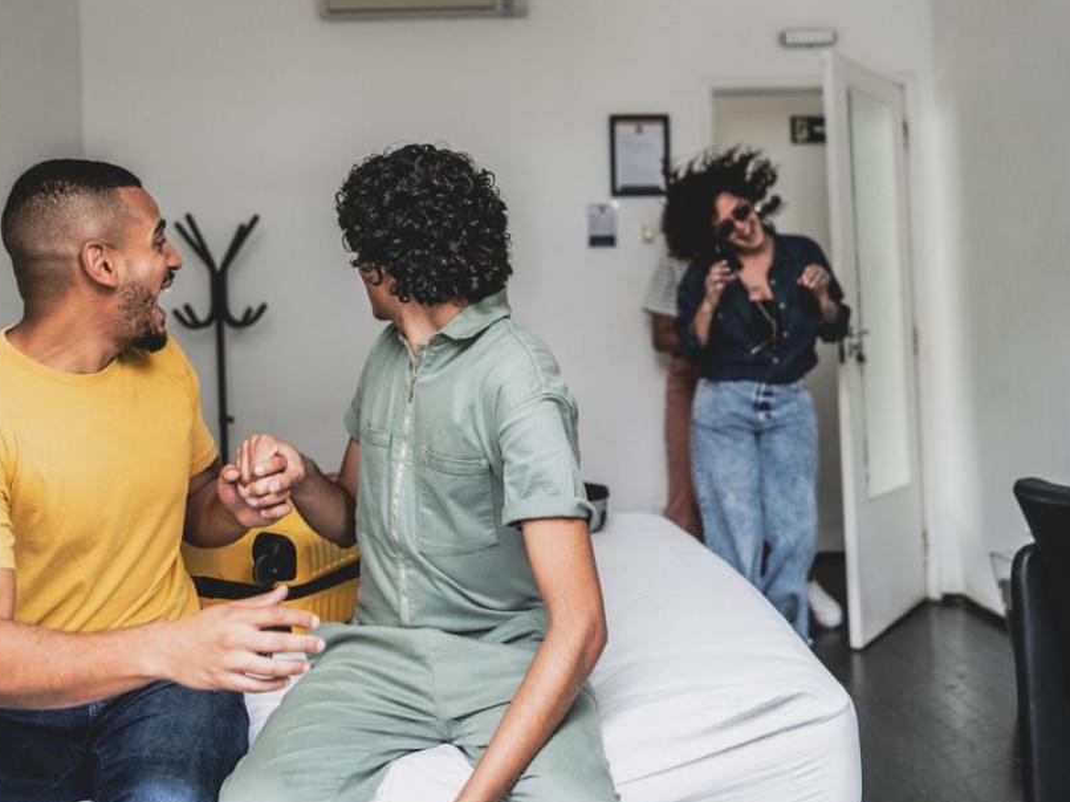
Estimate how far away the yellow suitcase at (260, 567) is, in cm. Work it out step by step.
Endpoints: (182, 548), (359, 573)
Actual span ~ 33.2 cm
Apparent span = sqrt((359 - 182)**2 + (573 - 548)**2) = 179 px
Focal length ~ 1030 px
Distance from the camera = focal length * actual span / apparent span = 1030 * 33.2 / 179 = 191.0 cm
